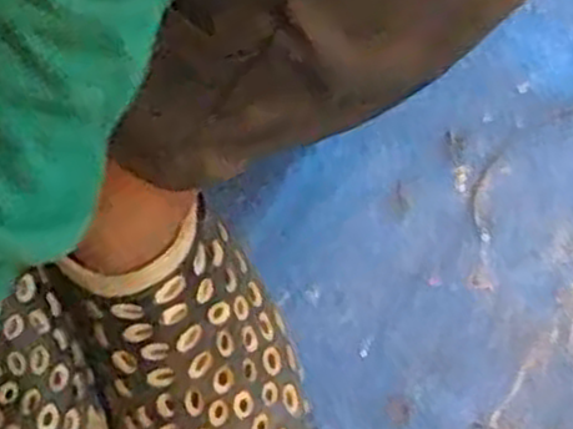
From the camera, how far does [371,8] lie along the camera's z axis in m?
0.399

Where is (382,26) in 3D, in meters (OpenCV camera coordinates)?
(0.041, -0.080, 0.407)

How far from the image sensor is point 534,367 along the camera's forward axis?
0.561 metres

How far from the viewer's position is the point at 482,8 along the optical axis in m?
0.413

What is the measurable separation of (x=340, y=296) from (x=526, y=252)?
0.372 feet

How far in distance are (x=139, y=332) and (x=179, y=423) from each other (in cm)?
5.3

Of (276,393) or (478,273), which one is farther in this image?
(478,273)

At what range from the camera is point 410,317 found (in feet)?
1.856

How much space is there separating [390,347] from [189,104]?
0.685 feet

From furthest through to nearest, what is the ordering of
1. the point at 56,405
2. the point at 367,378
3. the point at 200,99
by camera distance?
the point at 367,378 → the point at 56,405 → the point at 200,99

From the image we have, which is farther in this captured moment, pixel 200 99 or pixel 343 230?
pixel 343 230

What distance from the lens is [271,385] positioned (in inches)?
20.41

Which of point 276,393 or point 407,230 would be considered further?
point 407,230

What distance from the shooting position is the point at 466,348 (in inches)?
22.13

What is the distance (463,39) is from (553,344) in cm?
21.8

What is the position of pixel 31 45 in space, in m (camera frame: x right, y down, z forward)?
(-0.072, -0.048, 0.265)

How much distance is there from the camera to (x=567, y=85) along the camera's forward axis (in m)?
0.601

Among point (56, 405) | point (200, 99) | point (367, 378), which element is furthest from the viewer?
point (367, 378)

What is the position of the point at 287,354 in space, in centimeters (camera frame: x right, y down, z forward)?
(0.0, 7.8, 53.6)

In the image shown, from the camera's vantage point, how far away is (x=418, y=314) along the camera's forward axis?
0.566m

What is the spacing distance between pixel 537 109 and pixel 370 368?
0.623ft

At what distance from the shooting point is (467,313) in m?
0.567

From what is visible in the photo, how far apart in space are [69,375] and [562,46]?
1.174 feet
